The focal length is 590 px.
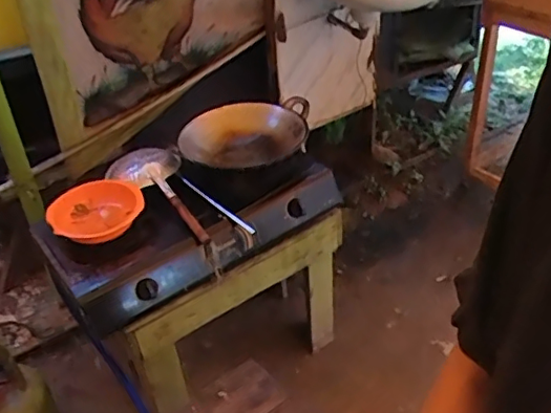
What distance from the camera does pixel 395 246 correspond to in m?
2.273

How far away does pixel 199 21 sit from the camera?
2.009 m

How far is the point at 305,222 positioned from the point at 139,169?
17.42 inches

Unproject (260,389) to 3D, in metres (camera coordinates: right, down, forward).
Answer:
(-0.028, 0.353, 1.143)

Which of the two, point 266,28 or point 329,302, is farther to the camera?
point 266,28

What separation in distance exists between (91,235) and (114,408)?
26.80 inches

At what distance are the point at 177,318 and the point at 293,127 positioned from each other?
58.3 cm

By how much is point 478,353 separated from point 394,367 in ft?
4.411

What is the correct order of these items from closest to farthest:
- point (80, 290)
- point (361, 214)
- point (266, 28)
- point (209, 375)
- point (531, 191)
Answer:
1. point (531, 191)
2. point (80, 290)
3. point (209, 375)
4. point (266, 28)
5. point (361, 214)

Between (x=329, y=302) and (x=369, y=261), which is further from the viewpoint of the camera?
(x=369, y=261)

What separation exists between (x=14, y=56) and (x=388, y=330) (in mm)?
1389

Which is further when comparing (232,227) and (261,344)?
(261,344)

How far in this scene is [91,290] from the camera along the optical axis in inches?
49.73

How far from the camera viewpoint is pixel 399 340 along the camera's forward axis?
181.1cm

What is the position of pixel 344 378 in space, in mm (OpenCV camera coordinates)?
(195, 487, 1666)

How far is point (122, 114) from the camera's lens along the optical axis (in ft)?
6.305

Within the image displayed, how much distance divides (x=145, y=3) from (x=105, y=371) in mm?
1153

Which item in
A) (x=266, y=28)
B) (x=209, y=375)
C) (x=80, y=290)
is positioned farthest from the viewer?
(x=266, y=28)

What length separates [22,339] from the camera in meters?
1.895

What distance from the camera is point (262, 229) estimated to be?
1417 millimetres

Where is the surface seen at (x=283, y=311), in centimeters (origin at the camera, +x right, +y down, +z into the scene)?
(2.8, 35.0, 196.2)

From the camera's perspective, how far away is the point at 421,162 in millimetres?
2705

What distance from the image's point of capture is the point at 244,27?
2140 millimetres
